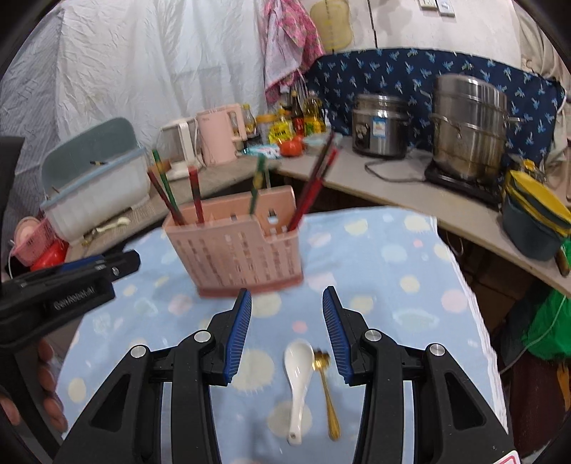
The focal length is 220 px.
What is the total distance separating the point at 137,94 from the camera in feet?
1.922

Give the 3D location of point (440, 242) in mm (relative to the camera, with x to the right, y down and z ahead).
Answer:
(302, 5, 363)

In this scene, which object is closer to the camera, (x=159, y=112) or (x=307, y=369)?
(x=307, y=369)

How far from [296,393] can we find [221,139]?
850 mm

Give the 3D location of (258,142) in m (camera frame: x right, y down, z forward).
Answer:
(-0.141, -0.472, 0.995)

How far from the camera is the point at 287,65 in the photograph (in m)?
0.959

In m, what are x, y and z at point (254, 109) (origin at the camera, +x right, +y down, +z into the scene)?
(-0.171, -0.690, 1.018)

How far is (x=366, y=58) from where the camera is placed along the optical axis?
2.543ft

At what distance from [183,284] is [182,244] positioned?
131 mm

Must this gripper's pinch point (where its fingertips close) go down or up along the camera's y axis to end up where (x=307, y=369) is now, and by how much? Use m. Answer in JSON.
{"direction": "down", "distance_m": 0.121}

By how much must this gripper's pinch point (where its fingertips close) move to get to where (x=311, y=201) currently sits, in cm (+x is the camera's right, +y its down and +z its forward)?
(3.0, -8.6, 15.5)

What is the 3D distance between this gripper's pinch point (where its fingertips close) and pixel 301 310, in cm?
20.1

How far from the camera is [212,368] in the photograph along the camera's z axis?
62mm

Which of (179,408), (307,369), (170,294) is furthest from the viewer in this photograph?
(170,294)

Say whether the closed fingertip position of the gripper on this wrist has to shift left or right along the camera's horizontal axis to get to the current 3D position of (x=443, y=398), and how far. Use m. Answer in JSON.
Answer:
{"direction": "right", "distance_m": 0.045}

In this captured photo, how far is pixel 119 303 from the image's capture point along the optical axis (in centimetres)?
35.0

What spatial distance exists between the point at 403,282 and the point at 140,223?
625 millimetres

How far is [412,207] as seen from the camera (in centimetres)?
48.1

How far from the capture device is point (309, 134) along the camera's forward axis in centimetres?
99.8

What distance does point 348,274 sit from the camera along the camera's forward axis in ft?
1.172

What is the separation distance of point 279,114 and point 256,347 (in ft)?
3.238

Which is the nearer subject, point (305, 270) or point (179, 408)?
point (179, 408)

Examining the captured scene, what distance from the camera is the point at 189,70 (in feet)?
2.319

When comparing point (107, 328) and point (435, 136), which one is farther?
point (435, 136)

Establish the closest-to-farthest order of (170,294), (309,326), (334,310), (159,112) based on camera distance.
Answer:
(334,310) < (309,326) < (170,294) < (159,112)

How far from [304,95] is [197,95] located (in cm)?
62.8

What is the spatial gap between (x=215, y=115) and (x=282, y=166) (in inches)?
13.21
